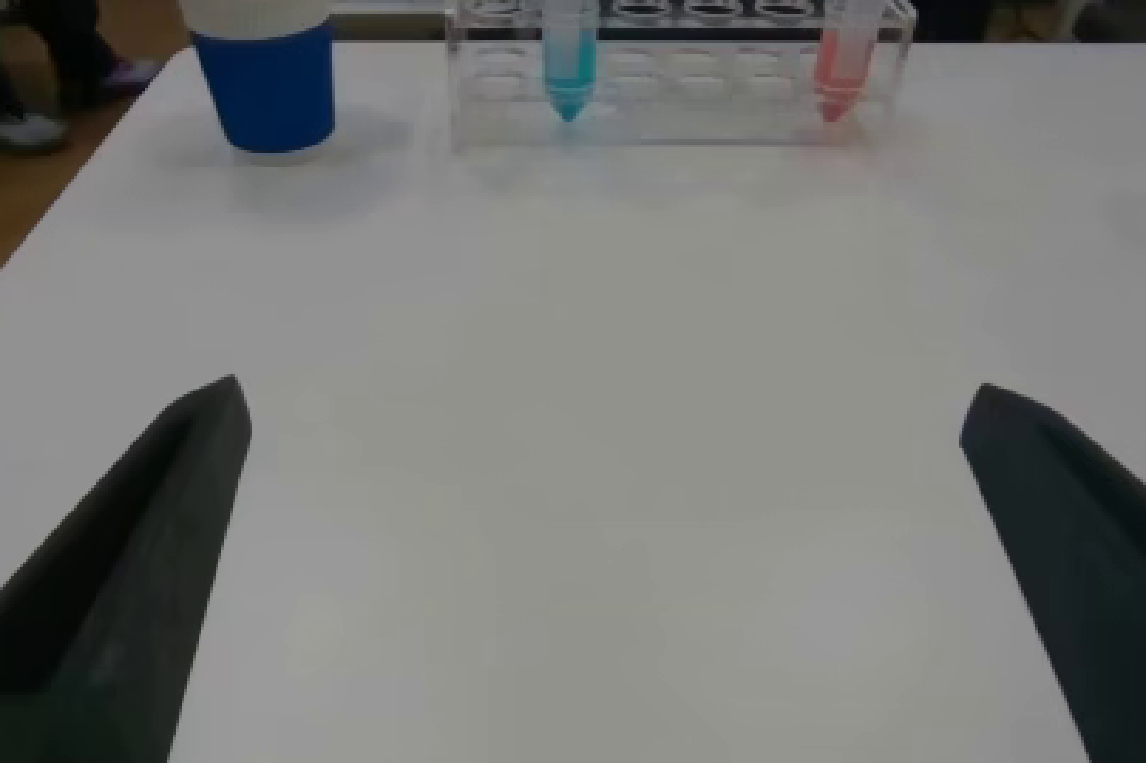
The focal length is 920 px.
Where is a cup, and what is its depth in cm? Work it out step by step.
Location: (262, 92)
Endpoints: (195, 52), (329, 49)
Size in pixels = √((329 - 195)² + (52 - 49)²) = 134 px
True size ≈ 6.4 cm
Depth = focal length × true size / size in pixels = 920 × 6.4 / 134 = 43.9 cm
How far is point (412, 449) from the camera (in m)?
0.32
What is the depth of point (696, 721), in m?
0.24
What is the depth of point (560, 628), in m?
0.27
